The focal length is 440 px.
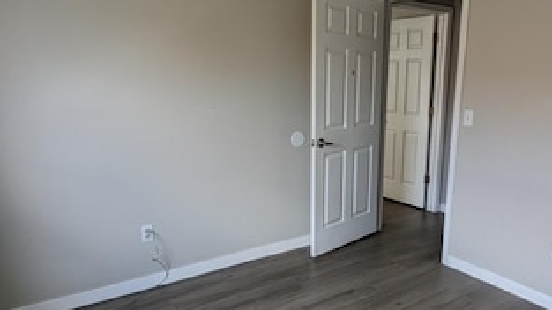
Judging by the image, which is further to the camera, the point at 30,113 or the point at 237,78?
the point at 237,78

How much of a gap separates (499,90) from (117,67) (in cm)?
234

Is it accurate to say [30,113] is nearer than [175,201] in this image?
Yes

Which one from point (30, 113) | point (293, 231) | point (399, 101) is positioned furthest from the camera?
point (399, 101)

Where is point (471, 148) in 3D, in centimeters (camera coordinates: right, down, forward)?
(136, -4, 285)

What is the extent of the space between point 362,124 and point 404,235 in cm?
110

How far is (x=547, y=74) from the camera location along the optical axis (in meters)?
2.37

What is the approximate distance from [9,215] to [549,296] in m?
3.14

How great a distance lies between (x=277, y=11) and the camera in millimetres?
3195

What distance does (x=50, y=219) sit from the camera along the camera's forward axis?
2657mm

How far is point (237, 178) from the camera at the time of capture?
3.22 m

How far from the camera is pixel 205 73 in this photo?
2979 millimetres

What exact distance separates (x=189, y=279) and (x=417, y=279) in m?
1.59

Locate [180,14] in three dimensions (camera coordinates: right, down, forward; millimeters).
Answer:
(-560, -867, 2853)

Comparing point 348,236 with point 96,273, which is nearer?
point 96,273

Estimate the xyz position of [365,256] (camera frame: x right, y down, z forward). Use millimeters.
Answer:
(735, 805, 3363)

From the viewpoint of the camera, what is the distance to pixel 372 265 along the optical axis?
3.20 metres

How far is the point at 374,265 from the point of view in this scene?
3196 millimetres

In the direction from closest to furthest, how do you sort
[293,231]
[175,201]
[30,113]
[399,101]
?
[30,113] → [175,201] → [293,231] → [399,101]

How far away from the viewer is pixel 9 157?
8.26 ft

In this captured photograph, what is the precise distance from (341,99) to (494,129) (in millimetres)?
1135

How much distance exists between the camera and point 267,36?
10.4 ft

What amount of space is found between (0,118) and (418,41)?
3521 mm
